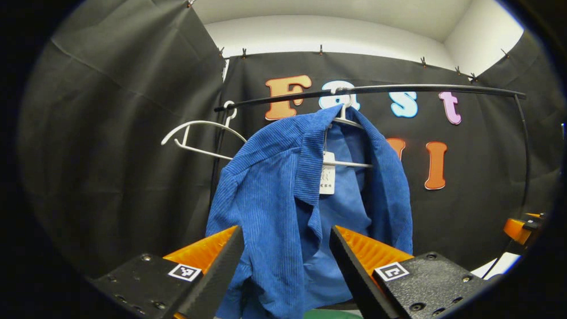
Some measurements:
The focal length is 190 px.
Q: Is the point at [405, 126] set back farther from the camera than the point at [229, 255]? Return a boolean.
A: true
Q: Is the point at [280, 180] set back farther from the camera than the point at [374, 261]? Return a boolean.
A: true
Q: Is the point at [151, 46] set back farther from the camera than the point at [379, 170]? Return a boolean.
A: true
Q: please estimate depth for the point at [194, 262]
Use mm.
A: 89
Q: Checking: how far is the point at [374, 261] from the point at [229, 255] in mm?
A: 101
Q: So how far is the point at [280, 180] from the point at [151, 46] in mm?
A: 701
